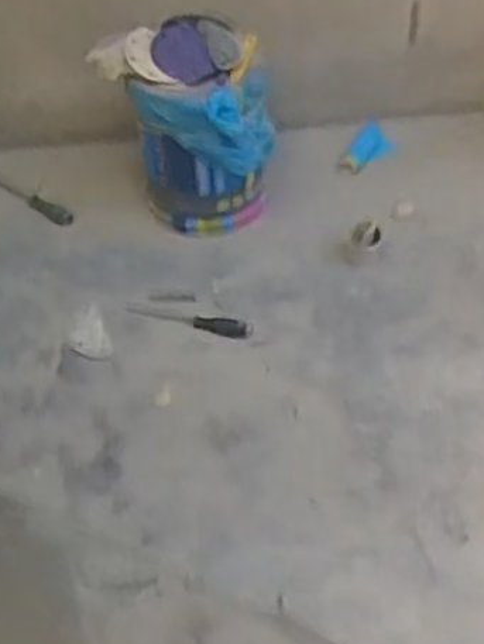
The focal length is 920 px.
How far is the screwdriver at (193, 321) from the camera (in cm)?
178.1
